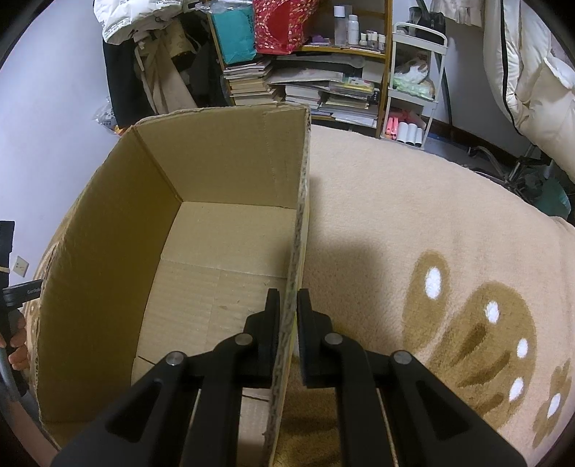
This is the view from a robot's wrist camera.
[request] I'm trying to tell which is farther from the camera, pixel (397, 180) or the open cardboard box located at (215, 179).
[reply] Pixel (397, 180), by depth.
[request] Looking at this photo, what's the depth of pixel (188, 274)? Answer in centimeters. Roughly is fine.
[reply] Close to 19 centimeters.
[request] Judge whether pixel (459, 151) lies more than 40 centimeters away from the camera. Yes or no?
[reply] Yes
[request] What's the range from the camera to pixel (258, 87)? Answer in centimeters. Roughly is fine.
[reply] 81 centimeters, roughly.
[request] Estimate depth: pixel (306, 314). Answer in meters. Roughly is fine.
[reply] That's 0.09 meters.
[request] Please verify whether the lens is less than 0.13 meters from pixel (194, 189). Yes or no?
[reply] No
